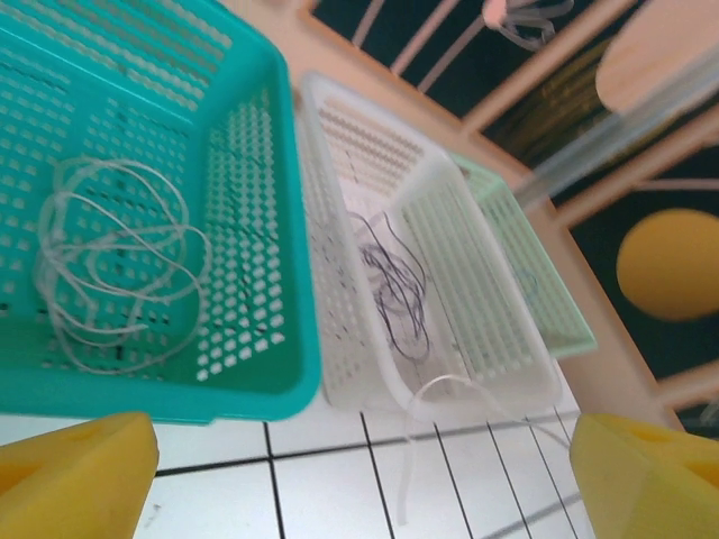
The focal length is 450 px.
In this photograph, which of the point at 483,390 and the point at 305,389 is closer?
the point at 305,389

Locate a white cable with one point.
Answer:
[447, 378]

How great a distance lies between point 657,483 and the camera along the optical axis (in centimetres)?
6.9

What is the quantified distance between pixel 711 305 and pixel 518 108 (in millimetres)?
421

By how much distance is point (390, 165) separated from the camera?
55.7 centimetres

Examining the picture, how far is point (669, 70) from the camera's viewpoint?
71.1cm

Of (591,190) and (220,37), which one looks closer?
(220,37)

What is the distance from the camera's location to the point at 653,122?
757 millimetres

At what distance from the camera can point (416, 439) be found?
42.1cm

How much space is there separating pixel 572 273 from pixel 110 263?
0.770m

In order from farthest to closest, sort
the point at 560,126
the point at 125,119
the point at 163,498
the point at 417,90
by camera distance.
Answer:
1. the point at 560,126
2. the point at 417,90
3. the point at 125,119
4. the point at 163,498

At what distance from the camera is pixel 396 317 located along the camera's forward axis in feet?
1.620

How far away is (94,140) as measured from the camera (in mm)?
346

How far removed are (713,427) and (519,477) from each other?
36.0 centimetres

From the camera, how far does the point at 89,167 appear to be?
32.7 centimetres

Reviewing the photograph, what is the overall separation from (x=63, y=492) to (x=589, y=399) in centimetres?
84.3

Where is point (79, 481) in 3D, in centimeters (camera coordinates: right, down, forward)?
(-4.5, 3.4, 7.1)

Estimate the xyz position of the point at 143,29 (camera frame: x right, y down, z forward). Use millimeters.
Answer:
(-179, -203, 369)
